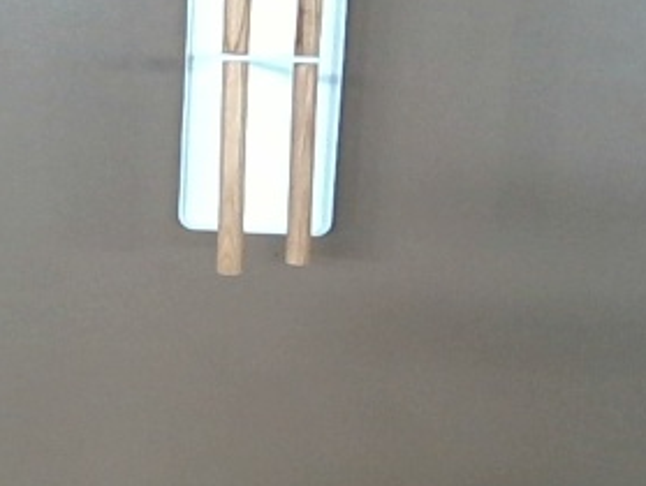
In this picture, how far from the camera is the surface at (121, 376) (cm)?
64.6 centimetres
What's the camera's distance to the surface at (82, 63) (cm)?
59.8 centimetres
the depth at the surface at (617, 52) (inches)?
24.4 inches
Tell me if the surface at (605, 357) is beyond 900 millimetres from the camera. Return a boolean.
false
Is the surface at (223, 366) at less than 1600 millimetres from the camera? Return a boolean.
true
